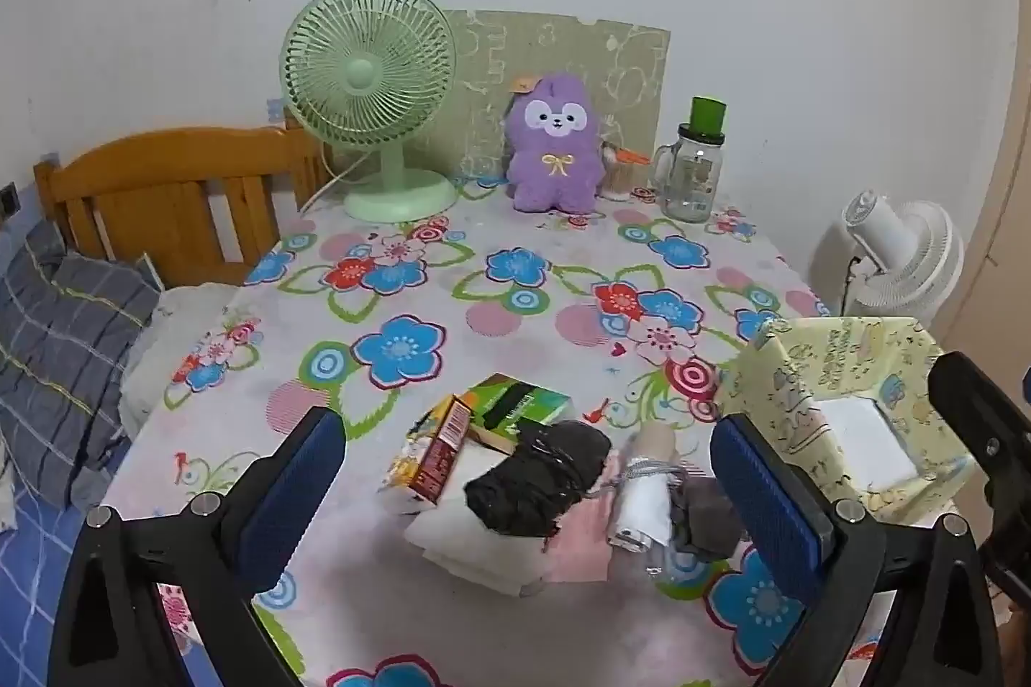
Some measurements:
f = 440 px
Is the purple plush toy too wide to fit between gripper fingers opened all the way to 9 cm?
Yes
Seen in the photo, is the green desk fan positioned left or right of the purple plush toy?
Left
Which way, up or down in the image, would the green packet have to slide to end up at the green desk fan?
Up
